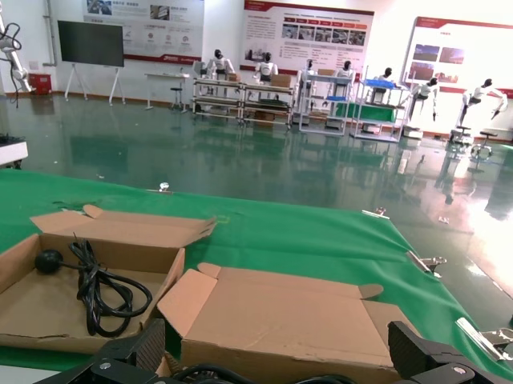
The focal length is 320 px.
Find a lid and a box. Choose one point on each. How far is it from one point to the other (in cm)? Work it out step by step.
Lid: at (122, 227), depth: about 62.7 cm
Box: at (139, 247), depth: about 51.2 cm
Gap in the image plane: about 8.2 cm
Depth gap = 62.7 - 51.2 = 11.5 cm
Total distance = sqrt(gap in the image plane^2 + depth gap^2) = sqrt(8.2^2 + 11.5^2) = 14.1 cm
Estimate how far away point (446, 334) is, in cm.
45.0
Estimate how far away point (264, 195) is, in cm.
325.5
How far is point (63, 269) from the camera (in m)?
0.51
